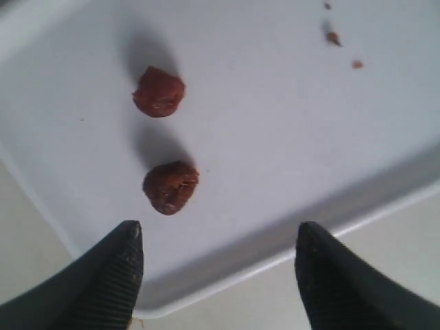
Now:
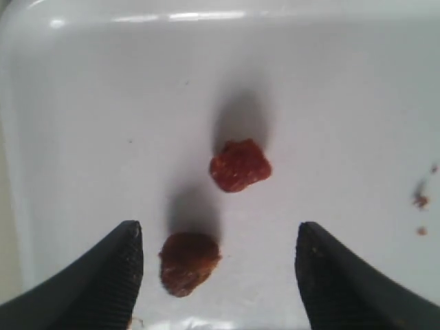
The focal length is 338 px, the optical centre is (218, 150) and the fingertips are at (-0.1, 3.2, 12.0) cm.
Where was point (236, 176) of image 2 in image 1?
[157, 101]
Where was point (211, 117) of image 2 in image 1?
[123, 68]
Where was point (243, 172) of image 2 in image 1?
[162, 96]
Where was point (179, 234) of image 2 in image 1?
[153, 170]
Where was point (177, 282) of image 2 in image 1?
[165, 203]
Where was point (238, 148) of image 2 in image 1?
[149, 78]
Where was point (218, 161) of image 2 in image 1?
[137, 97]
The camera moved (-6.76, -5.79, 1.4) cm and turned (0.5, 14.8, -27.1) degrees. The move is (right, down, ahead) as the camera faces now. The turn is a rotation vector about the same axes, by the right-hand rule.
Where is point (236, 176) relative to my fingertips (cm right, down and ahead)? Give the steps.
Same point in image 1: (157, 101)
Lens distortion: small
Without the rotation = (157, 101) rotated by (-0.5, -14.8, 27.1) degrees = (96, 55)
Disparity in x = 96 - 236 = -140 px
Pixels from centre = 96 - 218 = -122 px
Depth = (focal length * move right - pixels from centre * move ahead) / disparity = (338 * (-6.76) - (-122) * 1.4) / (-140) = (-2284.88 - (-170.8)) / (-140) = -2114.08 / (-140) = 15.1 cm
Right of the camera = (x - centre x) * depth / focal length = (236 - 218) * 15.1 / 338 = 0.8 cm
Down from the camera = (y - centre y) * depth / focal length = (176 - 150) * 15.1 / 338 = 1.2 cm
Offset = (right, down, depth) - fingertips = (0.8, 1.2, 15.1) - (-0.1, 3.2, 12.0) = (0.9, -2.0, 3.1) cm
Is that point where the fingertips would close? no
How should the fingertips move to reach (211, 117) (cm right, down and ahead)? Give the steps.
Same point in image 1: (123, 68)
Lens distortion: small
Without the rotation = (123, 68) rotated by (-0.5, -14.8, 27.1) degrees = (78, 4)
Disparity in x = 78 - 211 = -133 px
Pixels from centre = 78 - 218 = -140 px
Depth = (focal length * move right - pixels from centre * move ahead) / disparity = (338 * (-6.76) - (-140) * 1.4) / (-133) = (-2284.88 - (-196)) / (-133) = -2088.88 / (-133) = 15.7 cm
Right of the camera = (x - centre x) * depth / focal length = (211 - 218) * 15.7 / 338 = -0.3 cm
Down from the camera = (y - centre y) * depth / focal length = (117 - 150) * 15.7 / 338 = -1.5 cm
Offset = (right, down, depth) - fingertips = (-0.3, -1.5, 15.7) - (-0.1, 3.2, 12.0) = (-0.2, -4.7, 3.7) cm
Is that point where the fingertips would close? no
